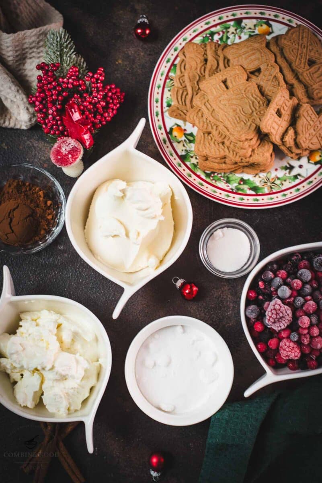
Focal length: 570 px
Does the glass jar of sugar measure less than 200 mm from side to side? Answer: Yes
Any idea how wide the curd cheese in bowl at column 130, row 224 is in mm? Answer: 102 mm
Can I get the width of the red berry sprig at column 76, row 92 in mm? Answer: 109 mm
